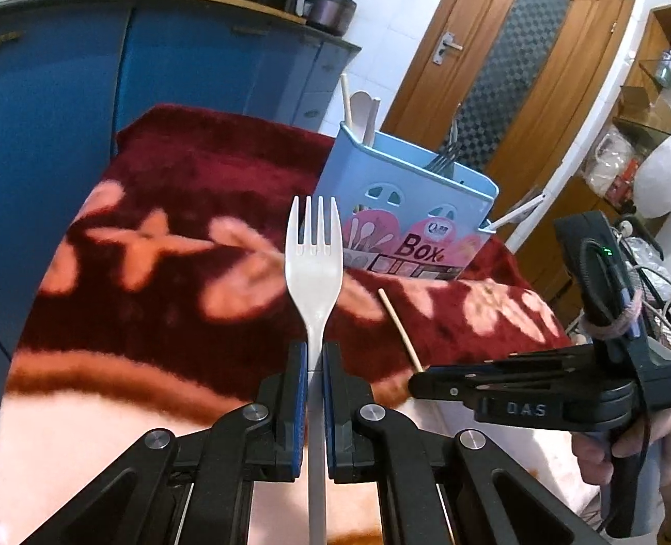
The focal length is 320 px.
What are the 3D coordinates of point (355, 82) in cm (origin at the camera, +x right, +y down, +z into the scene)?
(10.9, -93.6, 138.2)

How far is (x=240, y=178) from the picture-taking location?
1.053ft

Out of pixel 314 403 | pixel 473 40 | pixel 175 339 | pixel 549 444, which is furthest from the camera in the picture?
pixel 473 40

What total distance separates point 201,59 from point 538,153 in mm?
1470

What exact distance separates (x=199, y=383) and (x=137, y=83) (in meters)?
0.579

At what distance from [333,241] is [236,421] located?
0.090m

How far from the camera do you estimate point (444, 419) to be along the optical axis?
200 millimetres

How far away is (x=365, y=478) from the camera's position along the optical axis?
6.8cm

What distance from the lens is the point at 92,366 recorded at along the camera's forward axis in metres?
0.131

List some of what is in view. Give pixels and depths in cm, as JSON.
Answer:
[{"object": "blue utensil box", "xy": [407, 203], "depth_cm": 24.9}, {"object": "fork", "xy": [314, 275], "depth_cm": 13.5}, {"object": "chopstick", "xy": [400, 327], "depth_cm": 24.2}]

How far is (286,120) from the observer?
1157 millimetres

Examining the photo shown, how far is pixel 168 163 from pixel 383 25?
56.68 inches

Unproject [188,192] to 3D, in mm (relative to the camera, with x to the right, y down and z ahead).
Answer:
(-140, -76, 275)

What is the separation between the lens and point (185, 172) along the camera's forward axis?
291mm

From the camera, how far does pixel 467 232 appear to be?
29.0 centimetres

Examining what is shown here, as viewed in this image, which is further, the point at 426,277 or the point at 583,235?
the point at 426,277

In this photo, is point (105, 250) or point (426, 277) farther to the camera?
point (426, 277)

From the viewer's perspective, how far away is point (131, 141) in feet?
0.969
